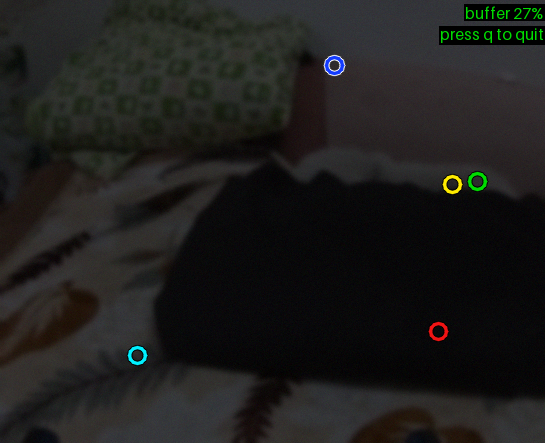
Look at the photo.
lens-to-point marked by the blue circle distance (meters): 0.827
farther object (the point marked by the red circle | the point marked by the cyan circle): point marked by the cyan circle
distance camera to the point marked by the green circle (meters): 0.511
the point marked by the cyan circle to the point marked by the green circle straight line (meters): 0.480
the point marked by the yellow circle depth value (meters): 0.518
